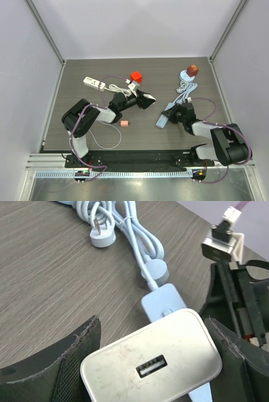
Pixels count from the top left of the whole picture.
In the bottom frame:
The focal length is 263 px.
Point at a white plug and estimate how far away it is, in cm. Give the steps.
Pixel: (150, 375)
Opposite edges: (90, 398), (210, 337)
Span in pixels = √((210 - 90)² + (398 - 337)²) = 135 px
Physical span ≈ 5.1 cm
Distance = focal length × physical span / span in pixels = 263 × 5.1 / 135 = 9.9 cm
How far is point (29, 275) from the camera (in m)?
0.31
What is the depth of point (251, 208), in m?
0.59
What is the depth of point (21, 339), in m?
0.26
